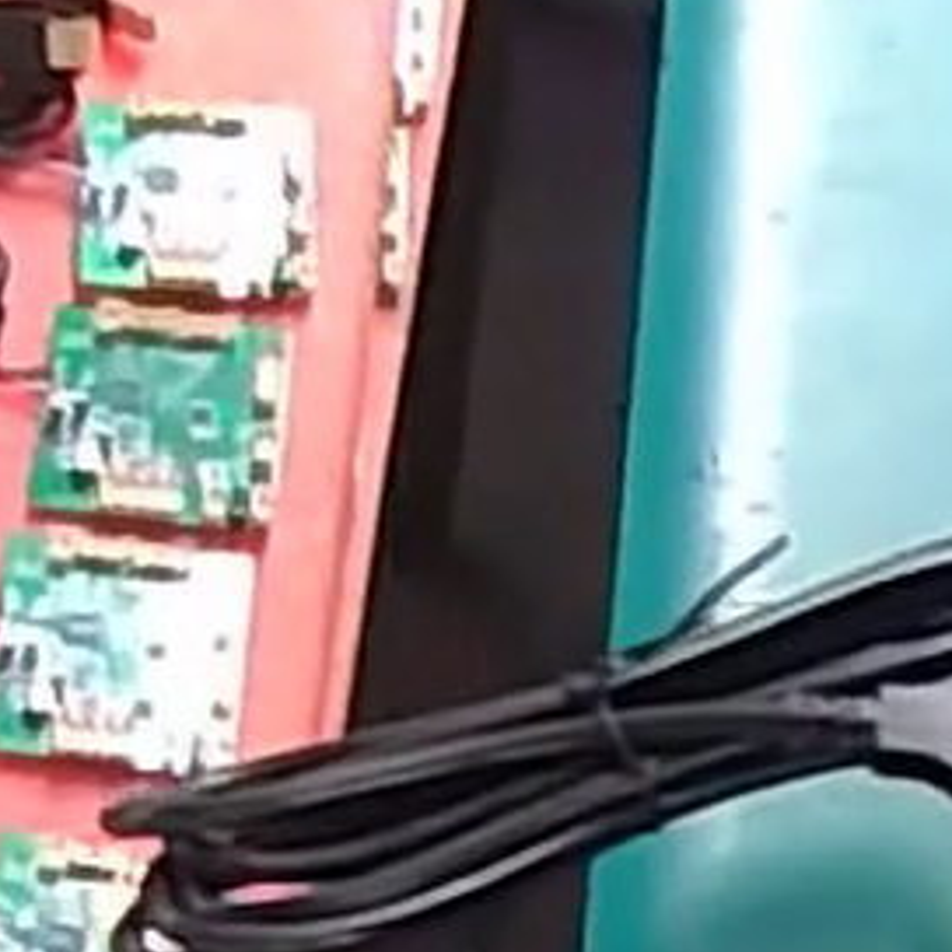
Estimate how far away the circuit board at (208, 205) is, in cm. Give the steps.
Edge pixels: (74, 205), (317, 205)
Actual size ≈ 6.2 cm
Size in pixels = 317 - 74 = 243 px
Focal length ≈ 2620 px
Depth = focal length × actual size / size in pixels = 2620 × 6.2 / 243 = 66.8 cm
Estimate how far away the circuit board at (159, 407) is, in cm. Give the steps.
Edge pixels: (35, 420), (286, 420)
Actual size ≈ 6.2 cm
Size in pixels = 286 - 35 = 251 px
Depth = focal length × actual size / size in pixels = 2620 × 6.2 / 251 = 64.7 cm
